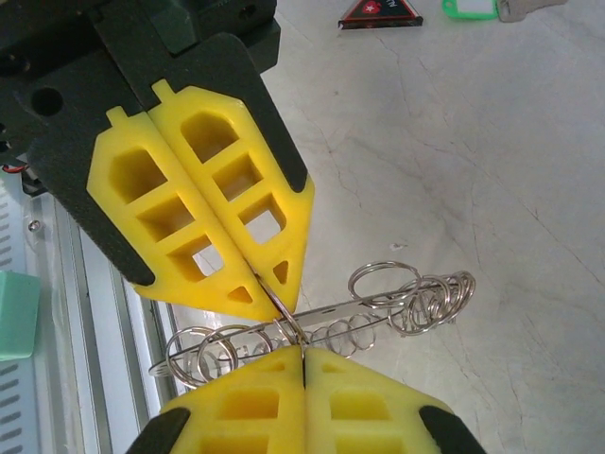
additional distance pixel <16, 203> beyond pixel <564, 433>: 4.7 in
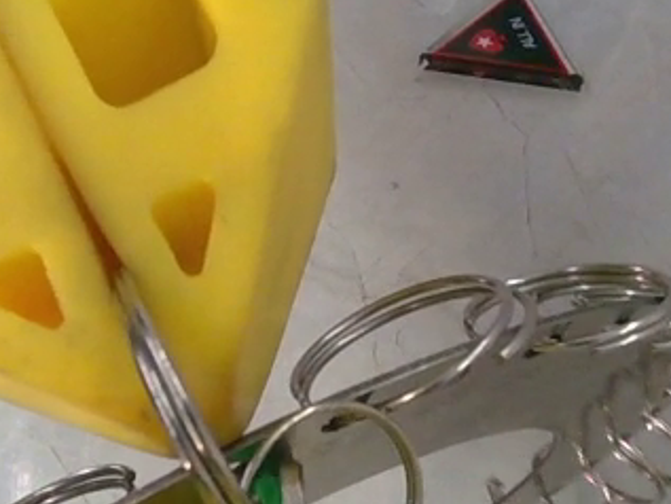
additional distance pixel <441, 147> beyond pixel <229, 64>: 11.5 in
